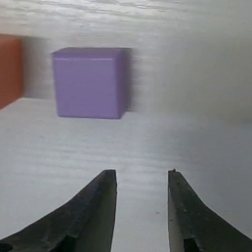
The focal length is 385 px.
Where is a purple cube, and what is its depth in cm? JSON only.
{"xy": [90, 81], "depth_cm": 16.6}
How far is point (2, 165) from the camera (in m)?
0.206
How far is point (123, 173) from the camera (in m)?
0.196
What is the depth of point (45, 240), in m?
0.081
